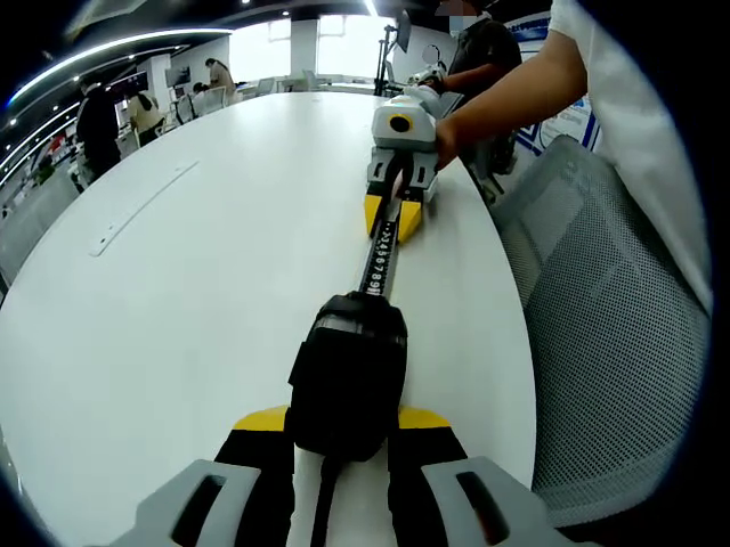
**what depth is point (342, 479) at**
About 0.121 m from the camera.

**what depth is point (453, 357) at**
About 0.181 m from the camera.

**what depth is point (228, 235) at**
About 0.247 m from the camera.

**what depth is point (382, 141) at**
About 0.259 m from the camera.

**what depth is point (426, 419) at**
About 0.088 m from the camera.

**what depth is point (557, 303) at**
About 0.194 m from the camera.

